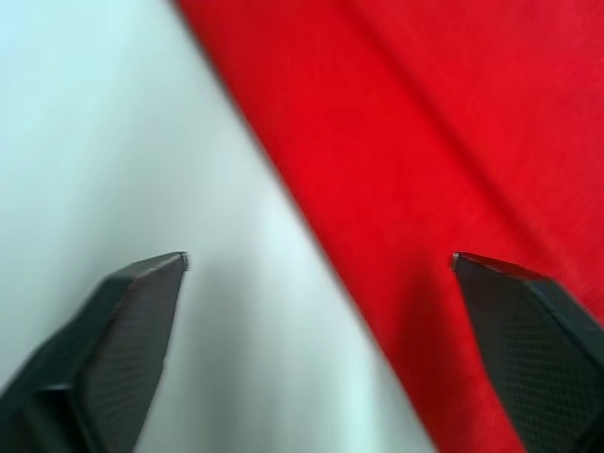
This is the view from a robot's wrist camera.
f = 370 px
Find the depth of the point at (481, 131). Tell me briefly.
The estimated depth of the point at (481, 131) from the camera is 13.5 centimeters.

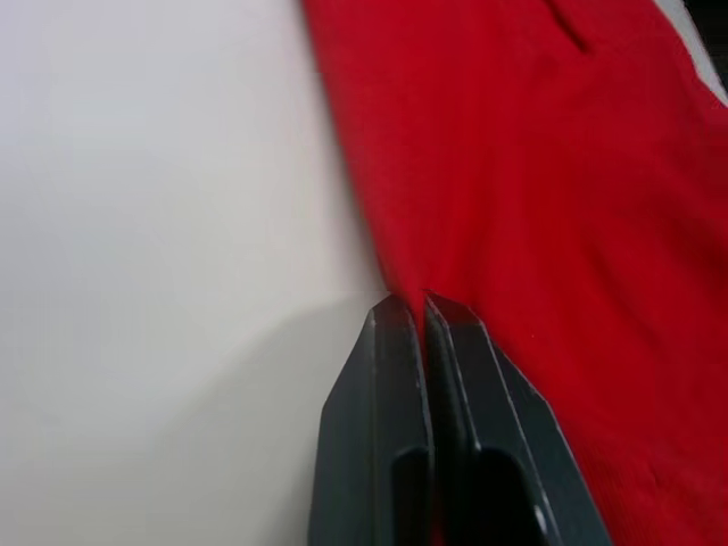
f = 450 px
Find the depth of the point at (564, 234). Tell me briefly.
The estimated depth of the point at (564, 234) from the camera is 13.3 centimeters.

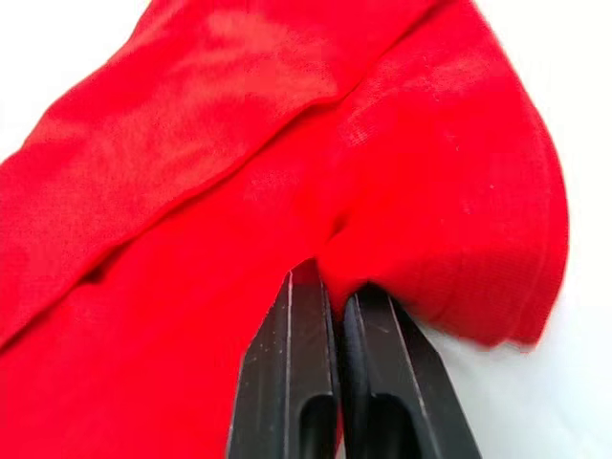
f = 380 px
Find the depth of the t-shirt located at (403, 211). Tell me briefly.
The estimated depth of the t-shirt located at (403, 211) from the camera is 7.5 centimeters.

